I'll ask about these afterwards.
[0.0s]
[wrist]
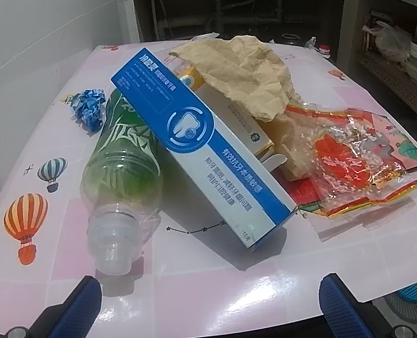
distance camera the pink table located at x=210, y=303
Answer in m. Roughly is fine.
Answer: About 0.18 m.
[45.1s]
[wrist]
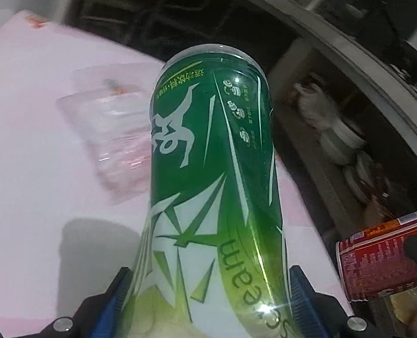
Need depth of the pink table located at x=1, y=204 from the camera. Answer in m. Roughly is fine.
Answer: Roughly 0.19 m from the viewpoint.
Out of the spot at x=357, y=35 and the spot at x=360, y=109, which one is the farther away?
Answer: The spot at x=360, y=109 is more distant.
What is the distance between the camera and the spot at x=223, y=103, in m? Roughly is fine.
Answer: The depth is 0.11 m.
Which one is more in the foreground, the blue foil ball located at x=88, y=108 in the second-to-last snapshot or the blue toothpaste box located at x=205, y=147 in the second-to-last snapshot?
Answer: The blue toothpaste box is the nearer one.
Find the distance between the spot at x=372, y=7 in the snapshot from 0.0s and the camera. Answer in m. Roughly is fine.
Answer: It's 0.86 m away.
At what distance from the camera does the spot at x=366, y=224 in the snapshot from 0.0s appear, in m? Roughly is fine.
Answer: I'd say 0.22 m.
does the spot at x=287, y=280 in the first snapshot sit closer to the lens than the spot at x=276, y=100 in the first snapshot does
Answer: Yes
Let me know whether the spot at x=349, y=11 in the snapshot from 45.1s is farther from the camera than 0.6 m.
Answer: Yes
